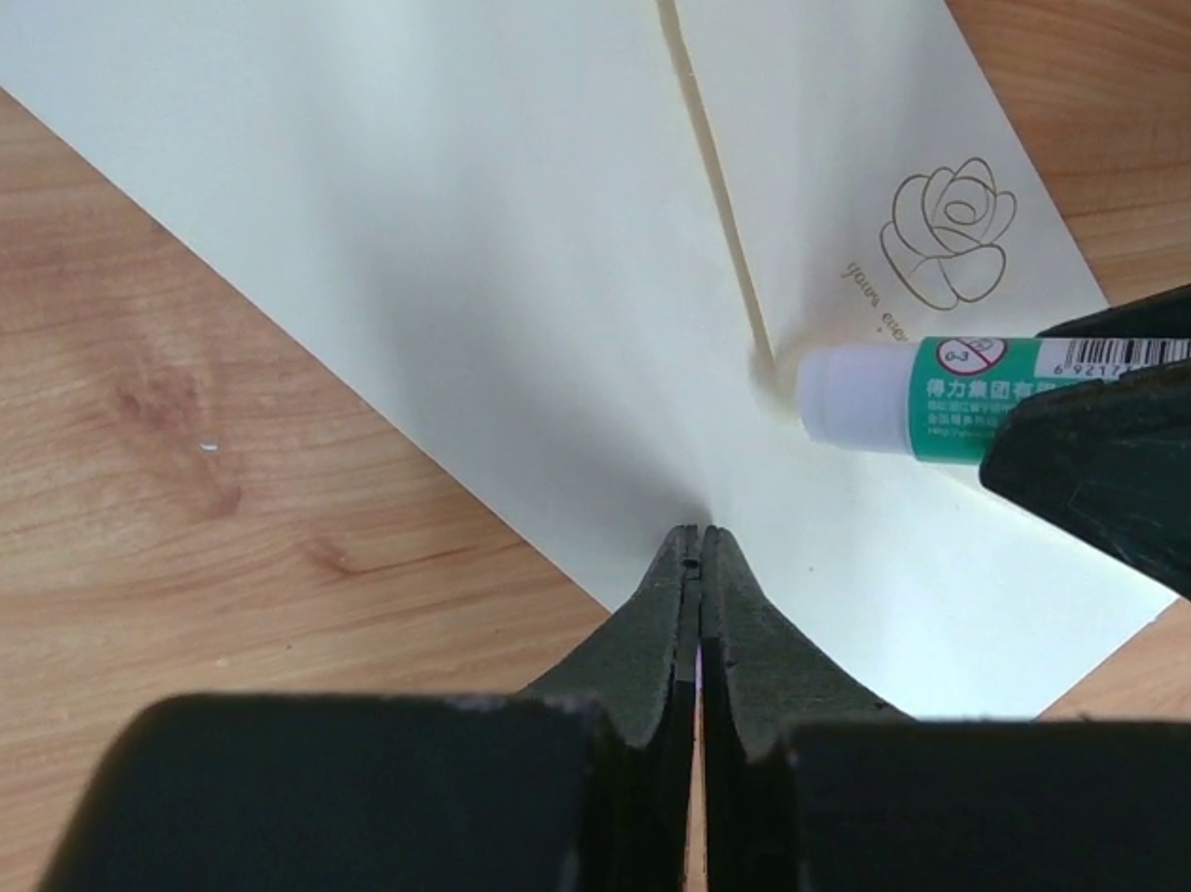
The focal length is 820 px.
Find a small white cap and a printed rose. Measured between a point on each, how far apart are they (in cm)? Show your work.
Small white cap: at (849, 377), depth ≈ 12.7 cm
Printed rose: at (944, 229), depth ≈ 14.3 cm
Gap across the image ≈ 3.4 cm
Depth gap = 14.3 - 12.7 = 1.6 cm
Distance = √(gap across the image² + depth gap²) = √(3.4² + 1.6²) = 3.8 cm
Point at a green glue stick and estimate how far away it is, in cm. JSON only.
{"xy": [900, 399], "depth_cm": 12.1}
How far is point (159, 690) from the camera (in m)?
0.139
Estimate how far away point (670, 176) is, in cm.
12.9
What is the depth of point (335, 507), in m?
0.135
